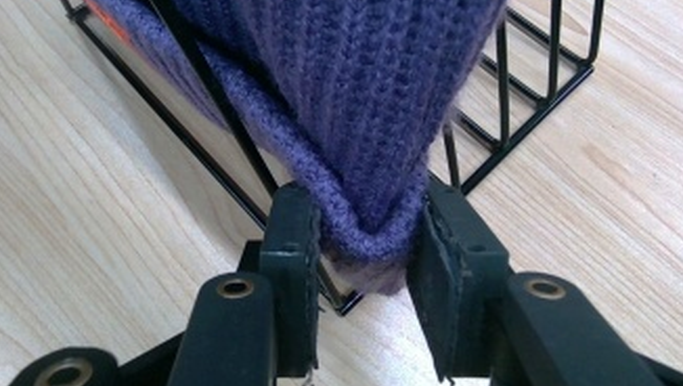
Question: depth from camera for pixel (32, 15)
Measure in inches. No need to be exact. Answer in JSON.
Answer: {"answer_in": 8}

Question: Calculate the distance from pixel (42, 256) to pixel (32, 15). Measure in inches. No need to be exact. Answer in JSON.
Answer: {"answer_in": 5}

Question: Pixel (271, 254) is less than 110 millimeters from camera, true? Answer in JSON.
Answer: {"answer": true}

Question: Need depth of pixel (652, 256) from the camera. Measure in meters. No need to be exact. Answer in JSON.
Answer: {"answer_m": 0.18}

